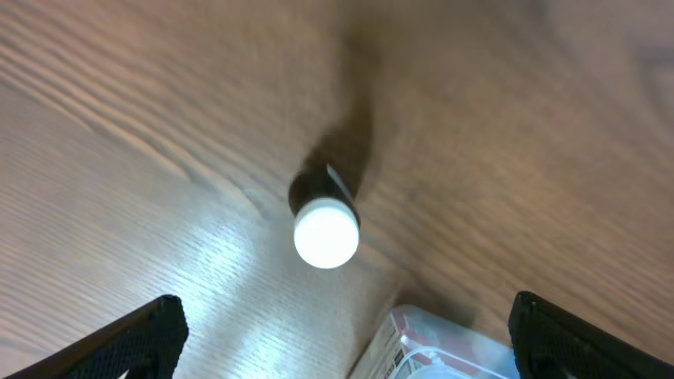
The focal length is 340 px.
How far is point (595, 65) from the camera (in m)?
0.259
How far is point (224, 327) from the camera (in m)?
0.280
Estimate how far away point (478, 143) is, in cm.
26.5
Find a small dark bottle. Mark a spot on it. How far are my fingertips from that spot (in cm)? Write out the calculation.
Where the fingertips would meet: pixel (336, 311), depth ≈ 9.5 cm
Small dark bottle: pixel (333, 222), depth ≈ 15.2 cm
Ahead = object depth - fingertip depth = 15.2 - 9.5 = 5.7 cm
Right of the fingertips ≈ -0.2 cm
Down from the fingertips ≈ -1.9 cm
Total distance = sqrt(ahead^2 + right^2 + down^2) = sqrt(5.7^2 + (-0.2)^2 + (-1.9)^2) = 6.0 cm
